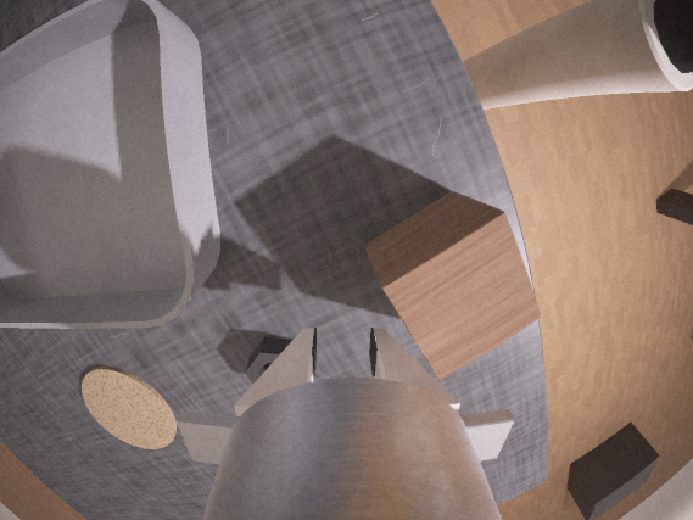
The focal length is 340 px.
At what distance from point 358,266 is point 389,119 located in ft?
0.259

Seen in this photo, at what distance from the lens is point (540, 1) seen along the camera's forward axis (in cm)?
64.0

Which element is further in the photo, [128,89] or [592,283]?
[592,283]

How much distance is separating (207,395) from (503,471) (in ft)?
0.950

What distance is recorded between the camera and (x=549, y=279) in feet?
3.013

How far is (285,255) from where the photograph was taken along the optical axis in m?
0.176

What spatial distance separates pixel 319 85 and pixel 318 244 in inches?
3.22

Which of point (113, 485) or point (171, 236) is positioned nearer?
point (171, 236)

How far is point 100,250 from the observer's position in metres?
0.163

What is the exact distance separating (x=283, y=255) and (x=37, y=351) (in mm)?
236

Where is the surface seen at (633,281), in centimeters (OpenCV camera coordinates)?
(111.5, 7.5, 96.1)

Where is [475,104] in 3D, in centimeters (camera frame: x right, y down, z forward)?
(6.9, -8.3, 15.7)

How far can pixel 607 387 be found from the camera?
1.141 m

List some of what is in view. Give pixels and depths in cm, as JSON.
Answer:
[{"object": "tray", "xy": [83, 172], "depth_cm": 14.7}, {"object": "coaster", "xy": [128, 408], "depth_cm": 20.2}, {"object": "block", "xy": [454, 280], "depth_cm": 12.6}]

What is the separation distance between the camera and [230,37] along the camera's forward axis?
0.136 m

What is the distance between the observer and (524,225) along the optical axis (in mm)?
854

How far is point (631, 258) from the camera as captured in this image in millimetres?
926
